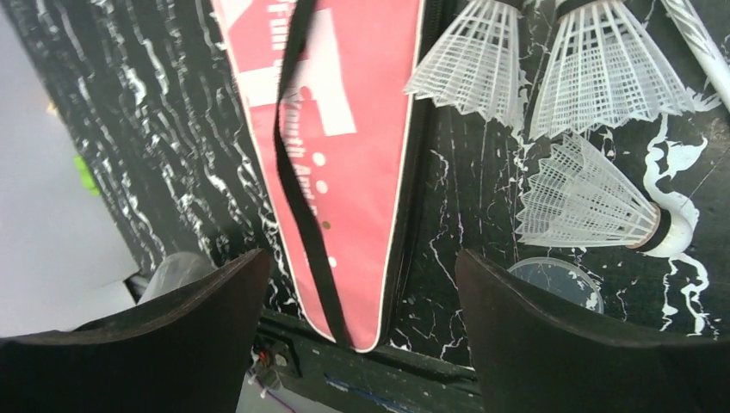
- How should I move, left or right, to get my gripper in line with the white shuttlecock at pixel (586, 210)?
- right
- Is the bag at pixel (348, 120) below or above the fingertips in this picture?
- above
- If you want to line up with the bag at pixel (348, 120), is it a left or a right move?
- left
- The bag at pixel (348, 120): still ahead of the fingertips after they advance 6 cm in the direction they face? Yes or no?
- yes
